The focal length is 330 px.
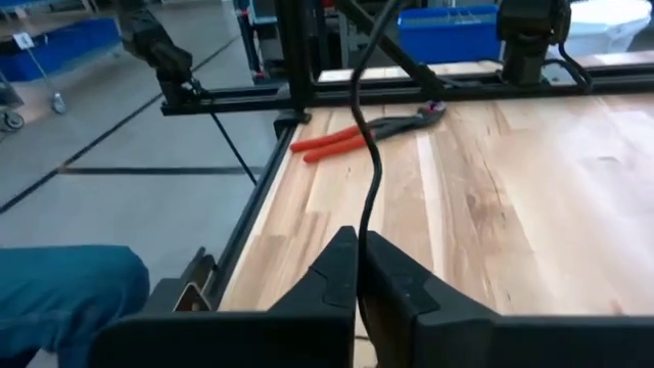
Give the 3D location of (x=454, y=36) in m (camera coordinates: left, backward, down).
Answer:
(-0.655, -1.715, -0.781)

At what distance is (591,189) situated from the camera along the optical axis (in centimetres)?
34.4

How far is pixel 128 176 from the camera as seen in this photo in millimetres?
1935

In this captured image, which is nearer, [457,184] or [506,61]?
[457,184]

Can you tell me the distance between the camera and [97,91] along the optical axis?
3272 millimetres

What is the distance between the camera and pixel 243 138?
2132 mm

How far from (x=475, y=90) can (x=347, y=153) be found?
24.7cm

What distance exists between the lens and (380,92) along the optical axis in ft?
1.854

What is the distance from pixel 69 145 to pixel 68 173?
45.3 cm

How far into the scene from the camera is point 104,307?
545mm

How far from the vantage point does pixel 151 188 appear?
1.800 metres

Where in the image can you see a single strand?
(376, 176)

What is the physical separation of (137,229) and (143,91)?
2067 millimetres

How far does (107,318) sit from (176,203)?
119.1 centimetres

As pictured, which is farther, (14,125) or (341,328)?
(14,125)

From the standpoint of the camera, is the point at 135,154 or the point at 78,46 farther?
the point at 78,46

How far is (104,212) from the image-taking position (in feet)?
5.516

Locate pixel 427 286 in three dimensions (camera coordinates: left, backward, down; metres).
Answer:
(-0.020, -0.068, 0.021)
